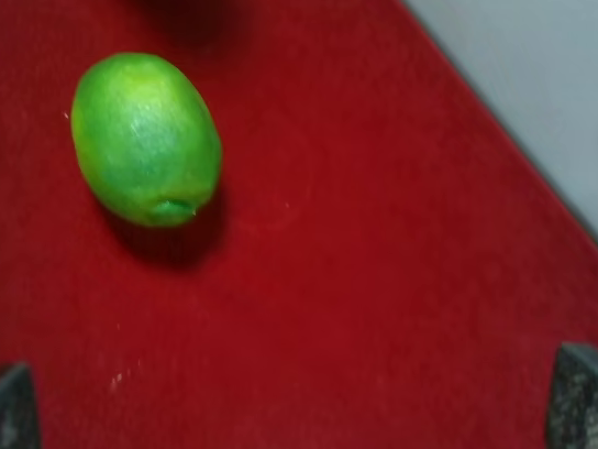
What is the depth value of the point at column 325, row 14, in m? Around 0.383 m.
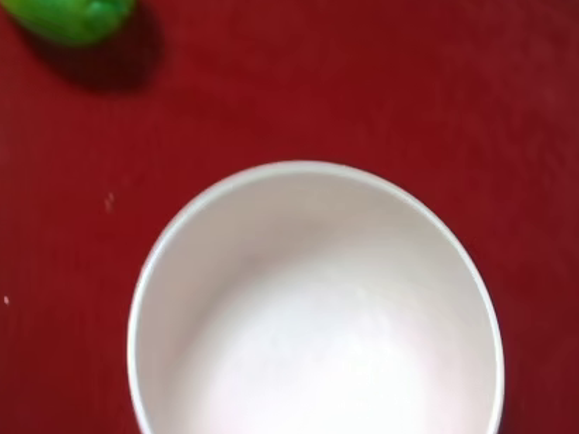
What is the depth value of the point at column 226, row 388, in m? Around 0.385 m.
